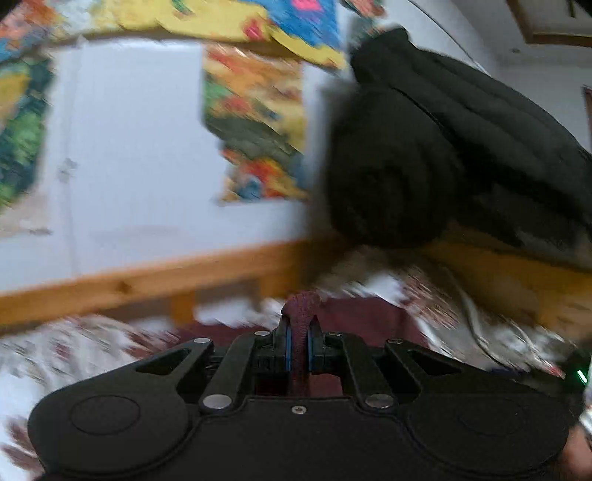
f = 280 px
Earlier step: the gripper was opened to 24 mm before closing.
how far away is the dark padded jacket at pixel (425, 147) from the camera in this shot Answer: 37.1 cm
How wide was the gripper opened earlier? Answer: The gripper was opened to 24 mm.
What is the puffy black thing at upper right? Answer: A padded jacket
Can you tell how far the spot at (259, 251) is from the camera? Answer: 55.2 cm
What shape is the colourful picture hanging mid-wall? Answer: Roughly rectangular
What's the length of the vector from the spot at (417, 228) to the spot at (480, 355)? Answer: 26.0 cm
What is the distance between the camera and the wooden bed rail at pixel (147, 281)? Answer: 43.3 cm
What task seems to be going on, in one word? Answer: Folding
